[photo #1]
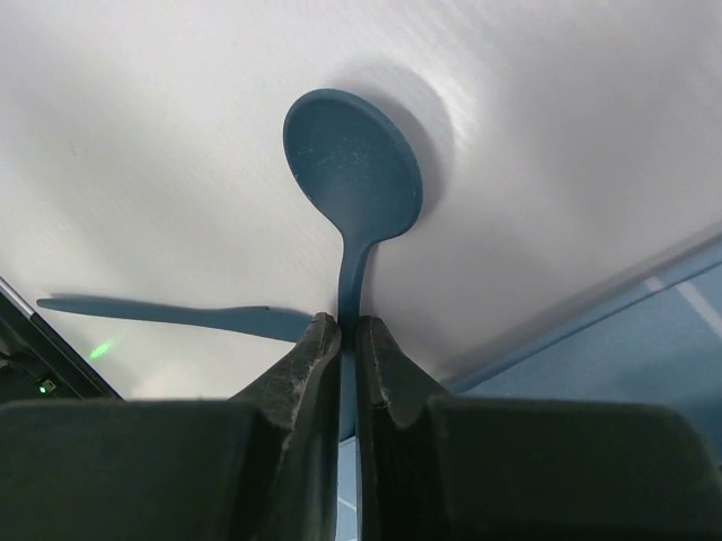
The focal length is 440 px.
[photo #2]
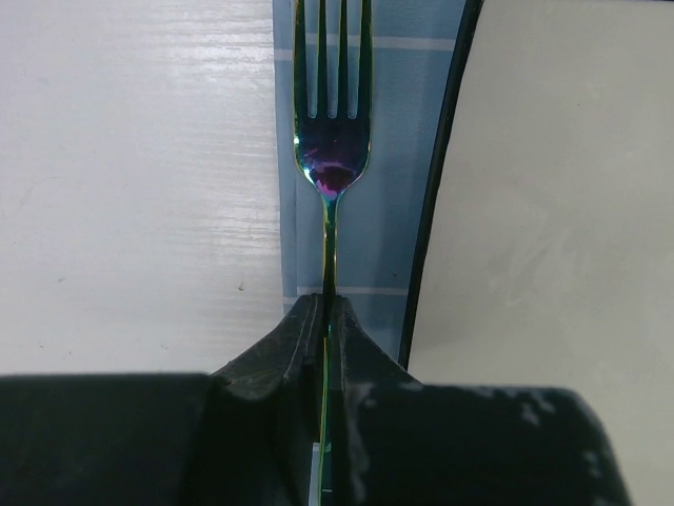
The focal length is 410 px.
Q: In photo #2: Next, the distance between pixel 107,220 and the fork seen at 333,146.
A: 8.6 centimetres
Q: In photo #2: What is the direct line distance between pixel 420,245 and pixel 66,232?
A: 12.7 centimetres
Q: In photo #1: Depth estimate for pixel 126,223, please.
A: 18.1 centimetres
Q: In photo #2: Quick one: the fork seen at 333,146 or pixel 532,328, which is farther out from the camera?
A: pixel 532,328
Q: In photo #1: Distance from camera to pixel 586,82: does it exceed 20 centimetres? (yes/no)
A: no
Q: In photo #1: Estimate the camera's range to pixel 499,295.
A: 12.2 centimetres
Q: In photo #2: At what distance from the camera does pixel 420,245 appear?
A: 14.3 centimetres
